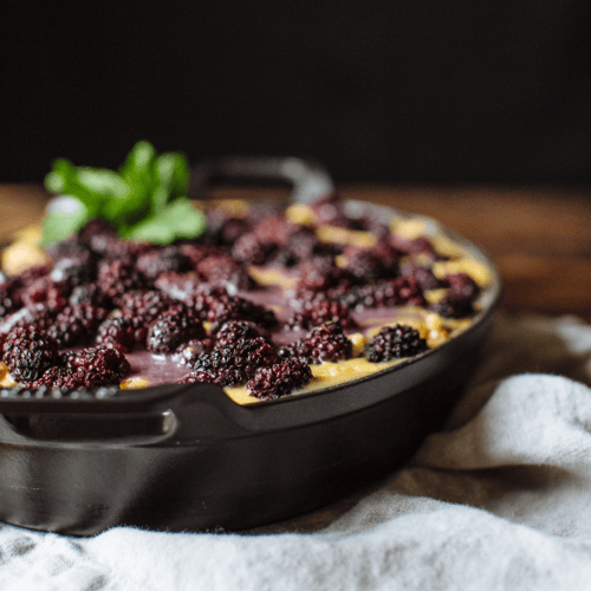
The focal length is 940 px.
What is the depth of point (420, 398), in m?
0.328
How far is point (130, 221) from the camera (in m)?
0.437
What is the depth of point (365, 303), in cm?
37.2
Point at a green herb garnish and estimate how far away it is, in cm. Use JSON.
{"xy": [127, 197], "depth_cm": 43.1}
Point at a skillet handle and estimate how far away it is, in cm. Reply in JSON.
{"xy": [266, 171], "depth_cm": 52.1}
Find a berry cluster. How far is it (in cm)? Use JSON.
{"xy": [395, 344], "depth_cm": 32.9}
